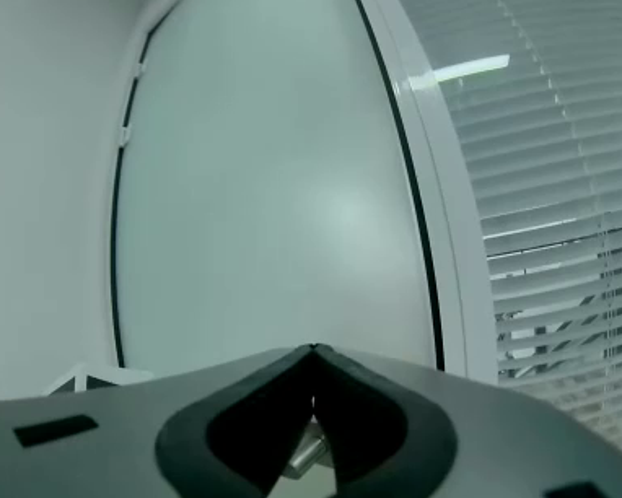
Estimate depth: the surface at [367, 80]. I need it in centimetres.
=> 31.3 cm
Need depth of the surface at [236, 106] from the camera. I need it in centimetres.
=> 44.2 cm
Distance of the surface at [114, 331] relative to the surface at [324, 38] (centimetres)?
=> 99.4 cm
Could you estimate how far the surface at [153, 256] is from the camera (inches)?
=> 22.5 in
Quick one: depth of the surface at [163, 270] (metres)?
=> 0.545 m
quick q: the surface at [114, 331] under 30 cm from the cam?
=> no
